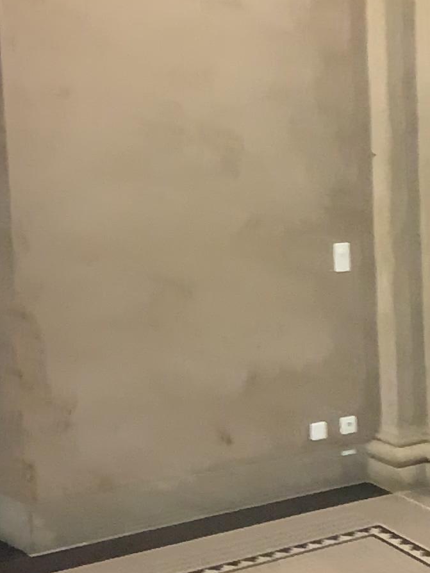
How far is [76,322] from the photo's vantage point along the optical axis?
456 centimetres

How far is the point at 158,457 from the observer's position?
4.78 meters

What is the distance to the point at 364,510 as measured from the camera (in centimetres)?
473

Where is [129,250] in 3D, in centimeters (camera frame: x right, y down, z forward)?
(-38, -16, 465)

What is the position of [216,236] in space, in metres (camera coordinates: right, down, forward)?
(0.01, -0.24, 4.81)

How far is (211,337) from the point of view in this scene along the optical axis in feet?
15.9

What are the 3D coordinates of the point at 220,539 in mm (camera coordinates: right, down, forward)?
(29, 1094, 4499)

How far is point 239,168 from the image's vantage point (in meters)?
4.82

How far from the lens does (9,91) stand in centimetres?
438

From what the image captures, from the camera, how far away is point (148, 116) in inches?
182

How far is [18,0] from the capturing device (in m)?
4.33

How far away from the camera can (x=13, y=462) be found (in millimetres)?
4614
